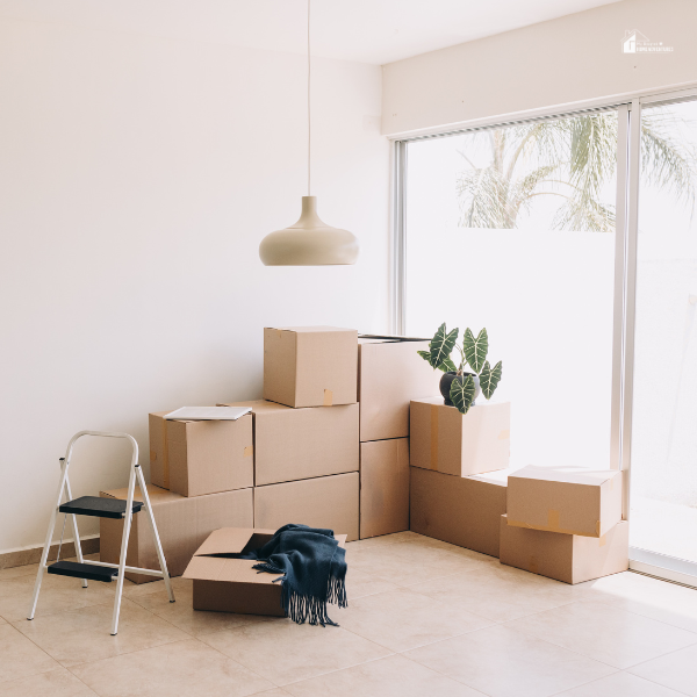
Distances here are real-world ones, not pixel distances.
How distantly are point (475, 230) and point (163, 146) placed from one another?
1.74 m

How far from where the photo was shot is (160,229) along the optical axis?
4.11 m

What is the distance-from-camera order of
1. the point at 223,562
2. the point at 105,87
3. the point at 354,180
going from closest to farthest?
the point at 223,562 < the point at 105,87 < the point at 354,180

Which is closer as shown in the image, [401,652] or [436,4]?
[401,652]

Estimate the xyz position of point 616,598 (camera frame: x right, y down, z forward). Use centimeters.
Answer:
(112, 104, 339)

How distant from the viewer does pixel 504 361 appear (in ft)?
14.3

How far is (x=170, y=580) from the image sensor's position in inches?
137

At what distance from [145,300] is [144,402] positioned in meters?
0.52

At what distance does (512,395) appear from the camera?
4328 millimetres

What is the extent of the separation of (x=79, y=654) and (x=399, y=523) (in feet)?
6.48

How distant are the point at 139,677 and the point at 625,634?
1750 millimetres

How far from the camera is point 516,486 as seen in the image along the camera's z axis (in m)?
3.62

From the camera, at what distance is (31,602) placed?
3.22m

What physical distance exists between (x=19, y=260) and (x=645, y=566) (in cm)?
317

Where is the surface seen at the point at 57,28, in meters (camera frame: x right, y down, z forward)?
(-1.33, -1.47, 3.73)

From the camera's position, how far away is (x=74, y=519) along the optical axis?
3.52 m

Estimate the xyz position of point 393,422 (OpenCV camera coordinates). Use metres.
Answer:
(0.24, 0.39, 4.34)

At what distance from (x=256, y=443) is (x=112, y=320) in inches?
37.0

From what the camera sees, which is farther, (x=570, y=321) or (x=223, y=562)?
(x=570, y=321)

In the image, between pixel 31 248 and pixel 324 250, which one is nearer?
pixel 324 250

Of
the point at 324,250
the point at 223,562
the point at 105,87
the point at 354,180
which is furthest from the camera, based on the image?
the point at 354,180

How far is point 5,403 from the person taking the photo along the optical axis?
12.2 ft

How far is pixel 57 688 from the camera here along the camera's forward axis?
2598mm
